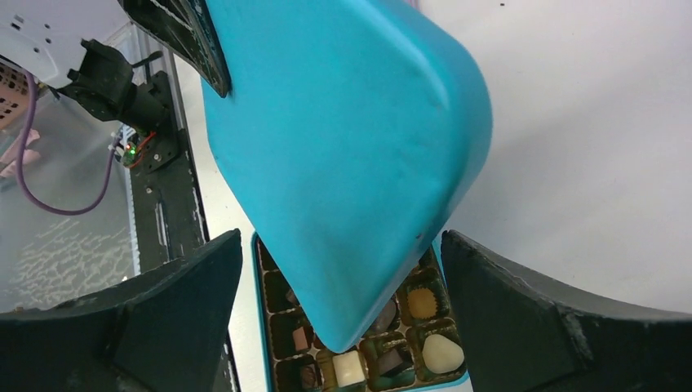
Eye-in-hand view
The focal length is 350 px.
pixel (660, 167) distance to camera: 302 mm
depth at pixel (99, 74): 467 mm
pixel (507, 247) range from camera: 328 mm
